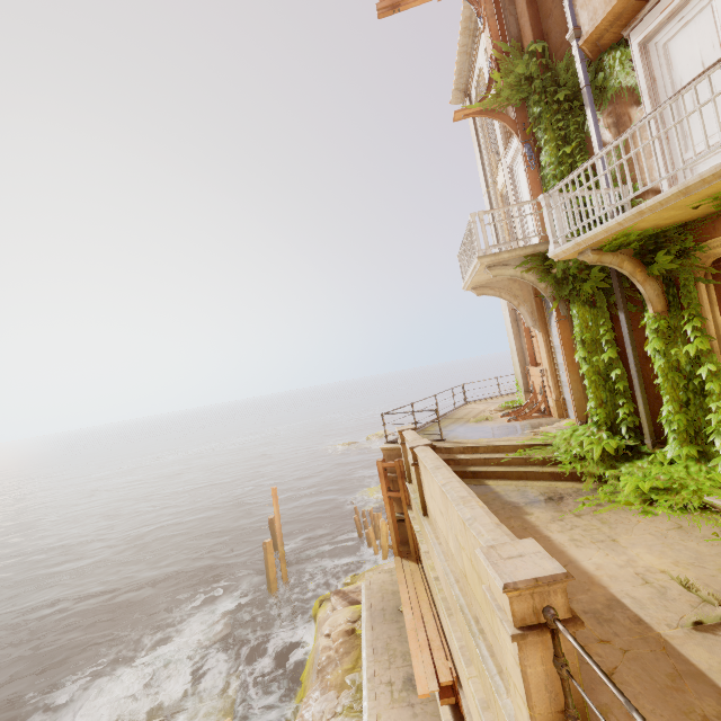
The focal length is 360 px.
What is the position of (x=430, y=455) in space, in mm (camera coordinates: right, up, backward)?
(1354, -1831, -6934)

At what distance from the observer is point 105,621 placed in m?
20.7

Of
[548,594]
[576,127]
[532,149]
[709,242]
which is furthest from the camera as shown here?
[532,149]

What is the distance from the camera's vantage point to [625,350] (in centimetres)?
777

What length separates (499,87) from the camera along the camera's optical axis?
8977 mm

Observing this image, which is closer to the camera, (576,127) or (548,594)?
(548,594)

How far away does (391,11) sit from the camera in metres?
9.70

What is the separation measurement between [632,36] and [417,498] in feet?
33.3

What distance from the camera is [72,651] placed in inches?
725

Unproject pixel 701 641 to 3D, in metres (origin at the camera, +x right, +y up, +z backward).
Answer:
(3.12, -2.57, -3.30)

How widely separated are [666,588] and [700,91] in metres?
7.24

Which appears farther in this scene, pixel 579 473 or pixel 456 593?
pixel 579 473

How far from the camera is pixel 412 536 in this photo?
35.6 ft

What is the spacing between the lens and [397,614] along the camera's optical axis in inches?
439

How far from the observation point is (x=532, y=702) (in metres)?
2.74

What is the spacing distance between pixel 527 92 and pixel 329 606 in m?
19.2

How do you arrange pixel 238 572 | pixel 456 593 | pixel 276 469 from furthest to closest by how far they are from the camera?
pixel 276 469 → pixel 238 572 → pixel 456 593

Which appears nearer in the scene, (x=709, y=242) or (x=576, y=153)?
(x=709, y=242)

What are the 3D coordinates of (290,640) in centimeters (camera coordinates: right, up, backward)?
(-320, -1273, -1639)

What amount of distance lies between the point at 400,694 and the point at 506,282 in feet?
37.2

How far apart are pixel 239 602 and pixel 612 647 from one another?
21.6 m

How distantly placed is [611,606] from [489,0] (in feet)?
42.4

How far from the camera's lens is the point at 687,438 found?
6.34 meters
